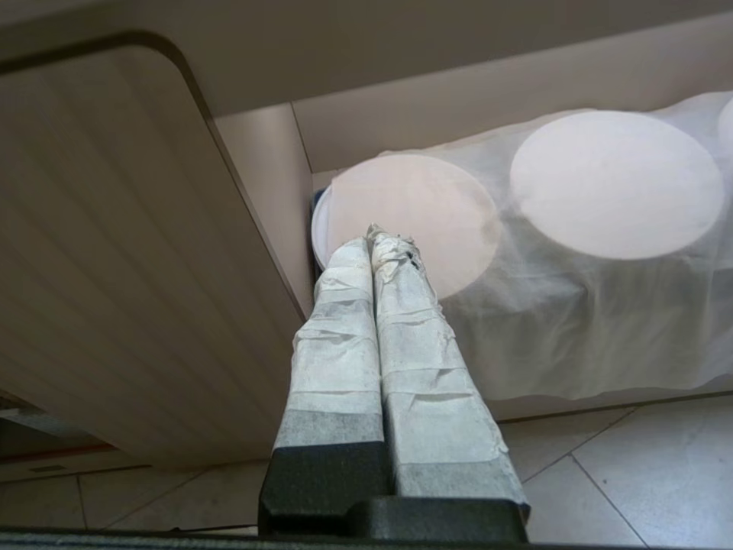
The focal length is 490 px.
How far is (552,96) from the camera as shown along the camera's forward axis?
0.73 metres

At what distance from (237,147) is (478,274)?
34.4 centimetres

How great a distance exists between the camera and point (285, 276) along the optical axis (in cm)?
46.3

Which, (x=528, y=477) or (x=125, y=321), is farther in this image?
(x=528, y=477)

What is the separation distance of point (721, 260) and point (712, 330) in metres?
0.11

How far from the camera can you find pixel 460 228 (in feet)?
2.10

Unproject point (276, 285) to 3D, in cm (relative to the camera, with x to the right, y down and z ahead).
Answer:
(-8.6, 1.0, 45.9)

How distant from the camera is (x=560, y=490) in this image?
2.879ft

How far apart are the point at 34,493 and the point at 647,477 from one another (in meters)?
1.21

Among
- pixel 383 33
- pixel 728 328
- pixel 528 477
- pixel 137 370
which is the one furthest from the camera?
pixel 528 477

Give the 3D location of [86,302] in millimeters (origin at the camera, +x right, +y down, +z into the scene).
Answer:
(-270, 27, 452)

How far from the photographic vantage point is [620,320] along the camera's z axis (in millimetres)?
629

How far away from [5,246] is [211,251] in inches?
6.52

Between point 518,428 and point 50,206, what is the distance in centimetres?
85.9

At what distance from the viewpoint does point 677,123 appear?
2.240 ft

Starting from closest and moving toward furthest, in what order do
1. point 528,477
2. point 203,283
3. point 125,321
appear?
point 203,283
point 125,321
point 528,477

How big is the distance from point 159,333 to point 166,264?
128 millimetres

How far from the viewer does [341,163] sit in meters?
0.79

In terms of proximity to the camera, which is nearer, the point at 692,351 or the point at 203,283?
the point at 203,283

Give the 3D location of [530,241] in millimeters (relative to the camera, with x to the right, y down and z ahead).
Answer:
(200, -41, 618)

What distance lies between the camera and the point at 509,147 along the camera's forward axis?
0.70m

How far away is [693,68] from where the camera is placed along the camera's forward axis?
748 millimetres

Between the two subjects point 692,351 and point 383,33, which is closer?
point 383,33
